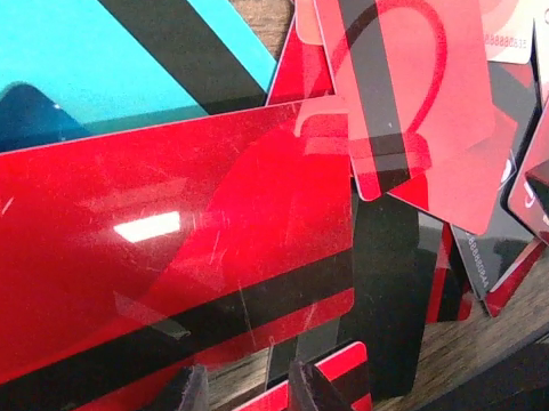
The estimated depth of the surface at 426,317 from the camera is 13.5 cm.
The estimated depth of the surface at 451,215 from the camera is 13.1 cm.
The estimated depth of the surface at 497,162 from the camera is 14.0 cm.
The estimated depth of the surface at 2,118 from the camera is 6.6 cm.
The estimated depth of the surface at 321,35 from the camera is 9.8 cm.
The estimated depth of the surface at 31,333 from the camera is 7.1 cm.
